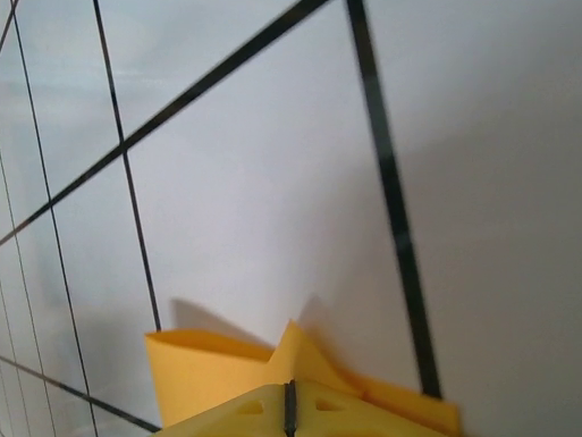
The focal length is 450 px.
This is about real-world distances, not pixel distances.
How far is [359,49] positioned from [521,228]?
0.038m

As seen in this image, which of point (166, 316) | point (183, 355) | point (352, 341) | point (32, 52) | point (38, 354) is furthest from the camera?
point (38, 354)

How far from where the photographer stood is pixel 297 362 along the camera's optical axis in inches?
3.60

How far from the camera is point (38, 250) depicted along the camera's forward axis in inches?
10.00

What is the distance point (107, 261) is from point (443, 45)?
0.148 m

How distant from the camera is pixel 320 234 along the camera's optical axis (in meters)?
0.087

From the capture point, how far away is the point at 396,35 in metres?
0.070

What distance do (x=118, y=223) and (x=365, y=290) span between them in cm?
11.1

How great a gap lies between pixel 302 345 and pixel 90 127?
0.413 feet

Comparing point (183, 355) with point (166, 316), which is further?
point (166, 316)

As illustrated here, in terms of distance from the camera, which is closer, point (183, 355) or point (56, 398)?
point (183, 355)

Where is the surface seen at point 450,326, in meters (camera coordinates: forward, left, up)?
(0.069, -0.025, -0.017)

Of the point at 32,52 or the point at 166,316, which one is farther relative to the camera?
the point at 32,52

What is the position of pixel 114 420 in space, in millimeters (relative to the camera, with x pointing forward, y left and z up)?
(194, 79, -91)

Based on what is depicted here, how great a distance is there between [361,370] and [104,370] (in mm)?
150

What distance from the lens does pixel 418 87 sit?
69 mm

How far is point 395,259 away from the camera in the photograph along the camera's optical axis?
7.5cm

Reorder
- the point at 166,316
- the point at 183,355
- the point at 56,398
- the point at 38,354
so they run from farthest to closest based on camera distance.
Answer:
the point at 38,354, the point at 56,398, the point at 166,316, the point at 183,355

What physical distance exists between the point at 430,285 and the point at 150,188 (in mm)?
96

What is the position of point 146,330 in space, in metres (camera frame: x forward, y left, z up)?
(0.153, 0.050, -0.039)

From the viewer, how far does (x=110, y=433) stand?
7.83 inches

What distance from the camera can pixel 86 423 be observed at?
228mm

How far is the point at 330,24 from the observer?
0.079m
